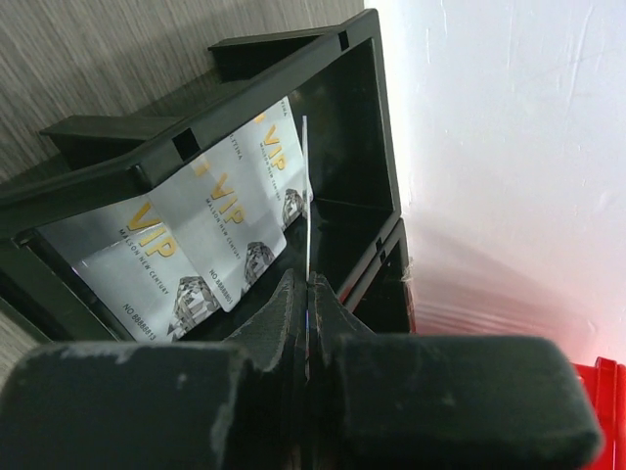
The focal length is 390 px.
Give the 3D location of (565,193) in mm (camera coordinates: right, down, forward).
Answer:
(235, -41, 354)

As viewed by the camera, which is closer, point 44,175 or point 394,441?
point 394,441

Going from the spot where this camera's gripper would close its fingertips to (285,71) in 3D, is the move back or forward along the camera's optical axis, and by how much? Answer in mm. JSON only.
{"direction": "back", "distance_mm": 20}

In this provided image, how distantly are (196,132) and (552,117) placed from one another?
32.6 centimetres

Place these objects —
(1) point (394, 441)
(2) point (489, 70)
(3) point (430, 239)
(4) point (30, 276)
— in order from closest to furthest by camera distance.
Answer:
(1) point (394, 441) → (4) point (30, 276) → (2) point (489, 70) → (3) point (430, 239)

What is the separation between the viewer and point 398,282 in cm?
27.3

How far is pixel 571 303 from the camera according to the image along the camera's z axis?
1.395 feet

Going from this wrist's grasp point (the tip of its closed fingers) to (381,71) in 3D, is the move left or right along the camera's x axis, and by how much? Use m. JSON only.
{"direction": "right", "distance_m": 0.037}

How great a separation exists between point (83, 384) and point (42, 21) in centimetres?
15.7

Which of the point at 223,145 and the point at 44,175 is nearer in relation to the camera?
the point at 44,175

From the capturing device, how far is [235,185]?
0.181 m

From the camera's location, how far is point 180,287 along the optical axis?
172mm

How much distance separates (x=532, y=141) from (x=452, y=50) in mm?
108

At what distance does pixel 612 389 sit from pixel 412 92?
34.7 cm

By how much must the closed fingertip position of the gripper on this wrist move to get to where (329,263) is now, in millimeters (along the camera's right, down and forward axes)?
(12, -4, 62)

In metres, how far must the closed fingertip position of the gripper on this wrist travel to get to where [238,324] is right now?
0.057

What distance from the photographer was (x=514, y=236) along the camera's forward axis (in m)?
0.413

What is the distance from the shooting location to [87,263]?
137 millimetres

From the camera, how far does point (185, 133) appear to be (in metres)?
0.102

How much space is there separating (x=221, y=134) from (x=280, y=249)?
115mm

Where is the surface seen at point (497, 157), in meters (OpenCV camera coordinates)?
(0.177, -0.077, 0.368)

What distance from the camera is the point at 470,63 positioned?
32.8cm

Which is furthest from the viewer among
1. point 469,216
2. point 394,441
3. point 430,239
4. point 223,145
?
point 430,239

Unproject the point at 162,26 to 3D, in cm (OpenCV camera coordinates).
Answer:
(-6.9, -9.5, 17.2)

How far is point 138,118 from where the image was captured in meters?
0.118

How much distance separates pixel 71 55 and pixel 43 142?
35mm

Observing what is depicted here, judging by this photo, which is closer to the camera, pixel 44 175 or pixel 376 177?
pixel 44 175
